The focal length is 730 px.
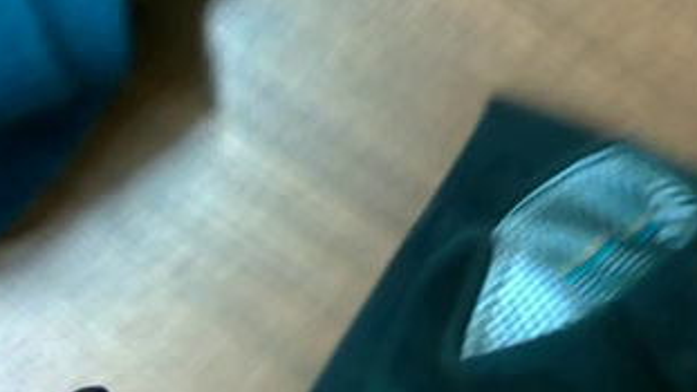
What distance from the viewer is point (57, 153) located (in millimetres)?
172

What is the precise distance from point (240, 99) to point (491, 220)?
6.9cm

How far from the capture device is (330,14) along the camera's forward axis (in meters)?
0.187

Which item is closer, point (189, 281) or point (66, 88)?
point (66, 88)

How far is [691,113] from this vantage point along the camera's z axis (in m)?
0.180

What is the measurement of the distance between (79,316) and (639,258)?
0.135 meters

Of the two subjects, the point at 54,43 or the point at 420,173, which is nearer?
the point at 54,43

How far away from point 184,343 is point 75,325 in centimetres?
2.5

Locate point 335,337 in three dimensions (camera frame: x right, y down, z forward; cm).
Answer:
(-0.2, 3.3, 17.8)

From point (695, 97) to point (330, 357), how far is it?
115 millimetres

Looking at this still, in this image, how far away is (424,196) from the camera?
0.181m

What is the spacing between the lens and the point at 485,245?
178 millimetres

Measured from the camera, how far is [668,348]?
173 millimetres

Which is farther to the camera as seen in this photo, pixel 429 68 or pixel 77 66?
pixel 429 68

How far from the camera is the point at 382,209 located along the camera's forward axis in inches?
7.12

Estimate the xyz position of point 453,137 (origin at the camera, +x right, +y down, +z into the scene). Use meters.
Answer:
(0.027, -0.015, 0.182)

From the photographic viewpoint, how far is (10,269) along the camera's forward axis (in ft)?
0.600

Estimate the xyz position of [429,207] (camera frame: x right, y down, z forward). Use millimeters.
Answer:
(21, 3, 180)

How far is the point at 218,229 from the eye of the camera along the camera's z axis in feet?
0.597

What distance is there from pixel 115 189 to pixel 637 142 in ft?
0.425

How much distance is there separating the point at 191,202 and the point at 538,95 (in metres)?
0.090
